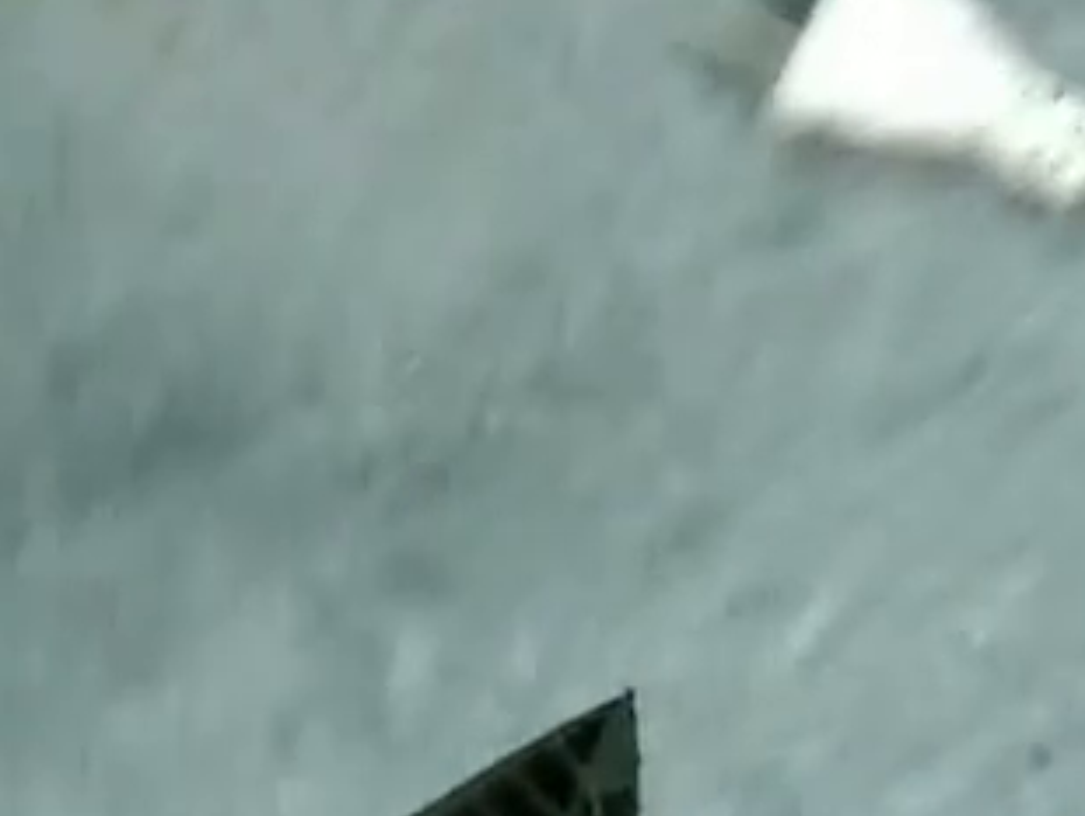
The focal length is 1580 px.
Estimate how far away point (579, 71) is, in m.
0.201
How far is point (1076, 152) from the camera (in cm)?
18.5
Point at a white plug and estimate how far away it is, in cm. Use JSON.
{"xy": [901, 64], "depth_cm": 18.3}
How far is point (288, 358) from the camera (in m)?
0.211
